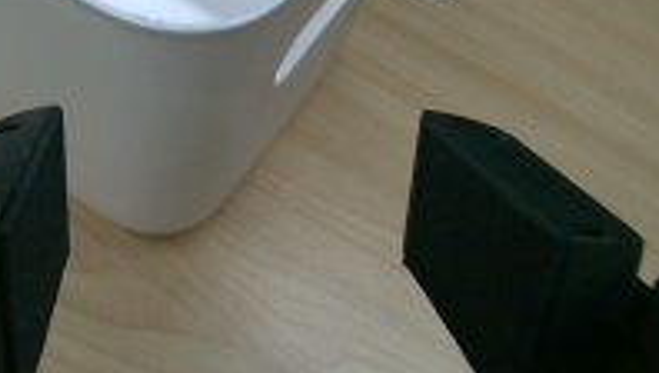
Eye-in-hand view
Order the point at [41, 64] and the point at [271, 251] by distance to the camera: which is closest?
That's the point at [41, 64].

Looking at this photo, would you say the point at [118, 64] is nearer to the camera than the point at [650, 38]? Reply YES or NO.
YES

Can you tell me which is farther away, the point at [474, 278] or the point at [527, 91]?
The point at [527, 91] is deeper.

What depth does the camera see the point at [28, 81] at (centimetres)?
Roughly 23.1 cm.

